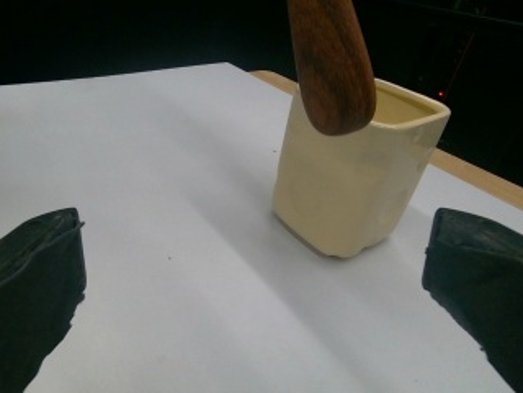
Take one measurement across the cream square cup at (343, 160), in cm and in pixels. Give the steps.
True size ≈ 9.7 cm
Opposite edges: (285, 134), (412, 191)
Size in the image = √((412 - 285)² + (191 - 134)²) = 139 px
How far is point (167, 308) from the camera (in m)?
0.216
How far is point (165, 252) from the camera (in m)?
0.254
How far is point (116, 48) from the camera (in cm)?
65.2
